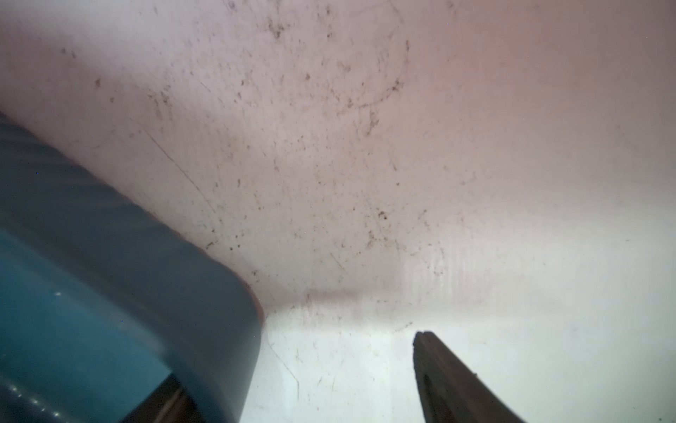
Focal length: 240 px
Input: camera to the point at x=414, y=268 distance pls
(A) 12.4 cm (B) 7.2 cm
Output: (A) 12.4 cm
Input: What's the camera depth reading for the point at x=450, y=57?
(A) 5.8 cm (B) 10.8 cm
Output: (B) 10.8 cm
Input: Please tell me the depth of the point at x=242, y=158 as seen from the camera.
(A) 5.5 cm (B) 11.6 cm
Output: (B) 11.6 cm
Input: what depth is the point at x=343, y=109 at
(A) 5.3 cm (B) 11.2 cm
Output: (B) 11.2 cm
